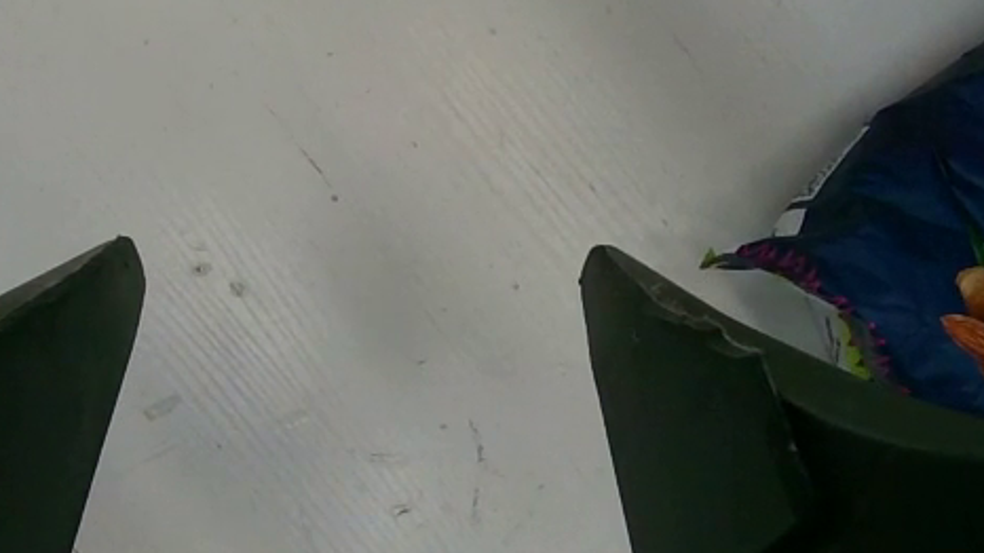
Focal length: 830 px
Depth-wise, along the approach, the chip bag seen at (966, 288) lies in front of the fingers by 4.1 cm.
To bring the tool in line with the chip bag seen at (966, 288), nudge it right.
